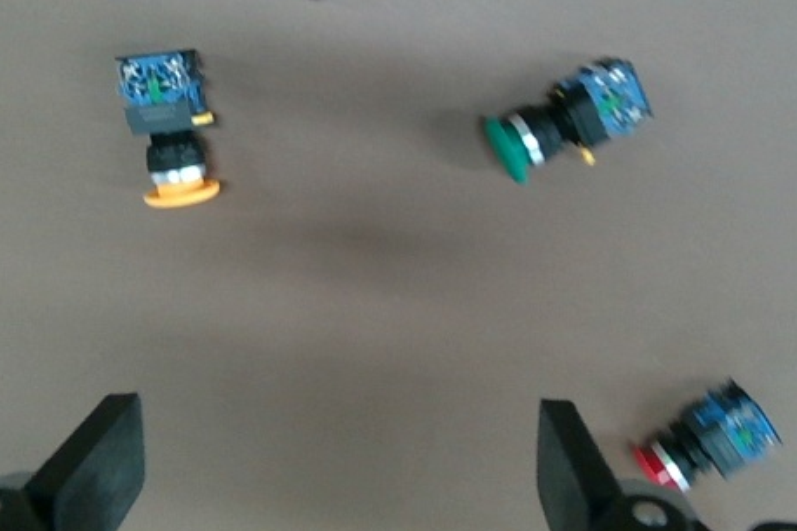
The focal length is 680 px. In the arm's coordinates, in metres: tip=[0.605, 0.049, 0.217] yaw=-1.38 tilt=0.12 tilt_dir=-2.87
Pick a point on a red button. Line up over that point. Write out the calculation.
Red button: pixel (705, 437)
Spot straight below the gripper: (363, 183)
Gap right in the image ≈ 0.199 m
Gap up in the image ≈ -0.151 m
Image right, in the arm's axes = (cos(yaw), sin(yaw)) = (cos(-1.38), sin(-1.38)) = (0.190, -0.982)
Image up, in the arm's axes = (-sin(yaw), cos(yaw)) = (0.982, 0.190)
Move = gap right × image right + gap up × image up = 0.199 × (0.190, -0.982) + (-0.151) × (0.982, 0.190) = (-0.110, -0.224) m
New position = tip + move = (0.605, 0.049) + (-0.110, -0.224) = (0.495, -0.175) m
Length of the move = √((-0.110)² + (-0.224)²) = 0.250 m
Lined up already (within 0.02 m)? 0.250 ≥ 0.02, so no
